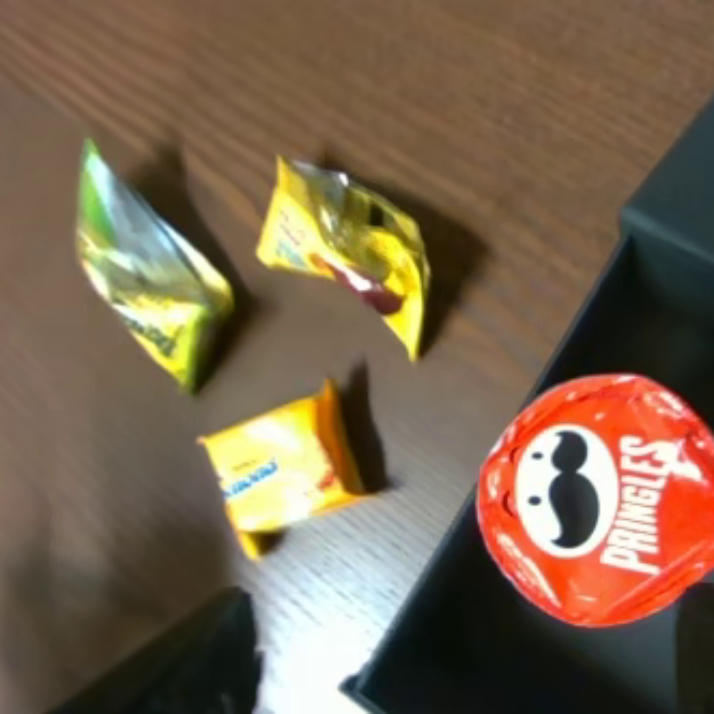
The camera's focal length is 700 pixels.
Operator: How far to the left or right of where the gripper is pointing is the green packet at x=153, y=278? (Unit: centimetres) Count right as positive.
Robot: -14.7
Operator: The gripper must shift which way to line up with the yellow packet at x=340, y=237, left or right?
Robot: left
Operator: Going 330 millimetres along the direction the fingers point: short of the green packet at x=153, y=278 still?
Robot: no
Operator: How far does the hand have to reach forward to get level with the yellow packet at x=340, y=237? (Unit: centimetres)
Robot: 23.6
